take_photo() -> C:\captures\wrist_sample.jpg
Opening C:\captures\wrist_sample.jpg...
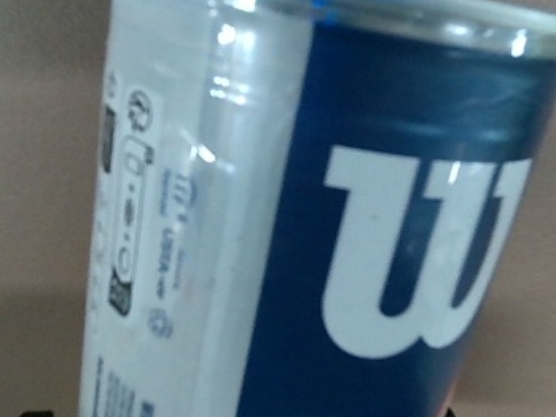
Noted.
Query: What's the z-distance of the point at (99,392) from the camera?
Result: 0.110 m.
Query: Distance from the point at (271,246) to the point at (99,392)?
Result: 0.046 m.
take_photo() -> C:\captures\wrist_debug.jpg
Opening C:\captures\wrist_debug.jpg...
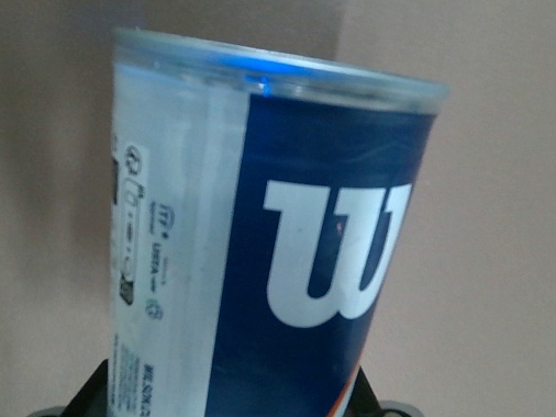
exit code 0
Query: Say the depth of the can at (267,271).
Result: 0.088 m.
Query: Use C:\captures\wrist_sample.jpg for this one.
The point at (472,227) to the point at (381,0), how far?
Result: 0.039 m.
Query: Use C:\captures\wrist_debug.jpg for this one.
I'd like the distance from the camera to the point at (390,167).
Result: 0.092 m.
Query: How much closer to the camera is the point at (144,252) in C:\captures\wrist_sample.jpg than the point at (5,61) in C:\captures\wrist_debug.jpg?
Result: 0.055 m.
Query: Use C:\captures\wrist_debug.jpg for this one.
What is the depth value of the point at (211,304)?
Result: 0.090 m.
